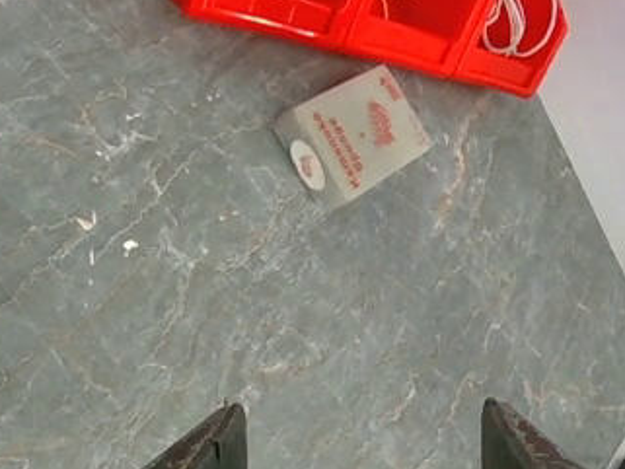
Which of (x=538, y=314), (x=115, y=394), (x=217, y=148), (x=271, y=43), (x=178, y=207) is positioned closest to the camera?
(x=115, y=394)

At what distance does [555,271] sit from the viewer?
26.95 inches

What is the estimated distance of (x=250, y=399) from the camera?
426 mm

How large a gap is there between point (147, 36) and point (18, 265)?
0.549 feet

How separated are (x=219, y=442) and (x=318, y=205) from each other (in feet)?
1.296

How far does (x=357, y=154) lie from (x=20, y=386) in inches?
10.16

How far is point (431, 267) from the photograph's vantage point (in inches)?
22.36

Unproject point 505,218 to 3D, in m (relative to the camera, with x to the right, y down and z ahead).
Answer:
(0.167, -0.013, 0.654)

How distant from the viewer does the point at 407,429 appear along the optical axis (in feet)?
1.632

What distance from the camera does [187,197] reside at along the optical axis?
446mm

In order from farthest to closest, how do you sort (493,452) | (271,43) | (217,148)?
1. (271,43)
2. (217,148)
3. (493,452)

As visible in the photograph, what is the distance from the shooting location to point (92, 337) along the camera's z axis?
380mm

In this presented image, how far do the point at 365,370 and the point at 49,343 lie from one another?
204mm

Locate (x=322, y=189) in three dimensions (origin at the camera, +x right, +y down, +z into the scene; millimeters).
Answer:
(7, -28, 501)

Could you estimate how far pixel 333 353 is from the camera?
478 millimetres

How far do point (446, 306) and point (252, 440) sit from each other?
20.9 cm

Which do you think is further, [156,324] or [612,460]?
[612,460]

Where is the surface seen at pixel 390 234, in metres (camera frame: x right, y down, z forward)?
(0.056, 0.001, 0.549)

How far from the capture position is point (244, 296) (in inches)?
17.64

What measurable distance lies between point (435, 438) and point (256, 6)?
30.2cm

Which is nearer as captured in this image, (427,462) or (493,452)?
(493,452)

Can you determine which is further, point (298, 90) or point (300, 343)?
point (298, 90)

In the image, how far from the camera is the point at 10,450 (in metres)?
0.338
